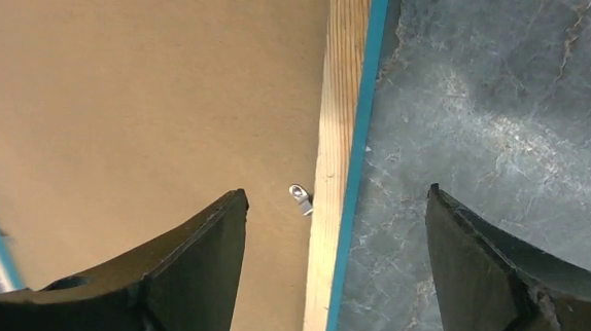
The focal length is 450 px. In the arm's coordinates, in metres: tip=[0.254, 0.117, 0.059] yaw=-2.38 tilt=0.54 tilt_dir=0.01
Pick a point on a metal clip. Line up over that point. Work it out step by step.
Metal clip: at (302, 196)
Where the gripper would land: (387, 130)
Gap right in the picture ≈ -0.042 m
Gap up in the picture ≈ -0.046 m
Picture right, in the arm's axes = (cos(yaw), sin(yaw)) = (cos(-2.38), sin(-2.38)) = (-0.724, -0.690)
Picture up, in the arm's axes = (-sin(yaw), cos(yaw)) = (0.690, -0.724)
Move = gap right * picture right + gap up * picture up = -0.042 * (-0.724, -0.690) + (-0.046) * (0.690, -0.724) = (-0.001, 0.062) m
New position = tip + move = (0.254, 0.117) + (-0.001, 0.062) = (0.253, 0.179) m
Length of the move = sqrt((-0.001)^2 + 0.062^2) = 0.062 m
Lined up already (within 0.02 m)? 0.062 >= 0.02, so no
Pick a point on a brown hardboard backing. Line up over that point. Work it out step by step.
Brown hardboard backing: at (123, 65)
Where the gripper would land: (387, 130)
Gap right in the picture ≈ -0.147 m
Gap up in the picture ≈ 0.010 m
Picture right, in the arm's axes = (cos(yaw), sin(yaw)) = (cos(-2.38), sin(-2.38)) = (-0.724, -0.690)
Picture up, in the arm's axes = (-sin(yaw), cos(yaw)) = (0.690, -0.724)
Move = gap right * picture right + gap up * picture up = -0.147 * (-0.724, -0.690) + 0.010 * (0.690, -0.724) = (0.113, 0.094) m
New position = tip + move = (0.254, 0.117) + (0.113, 0.094) = (0.367, 0.211) m
Length of the move = sqrt(0.113^2 + 0.094^2) = 0.147 m
Lined up already (within 0.02 m)? 0.147 >= 0.02, so no
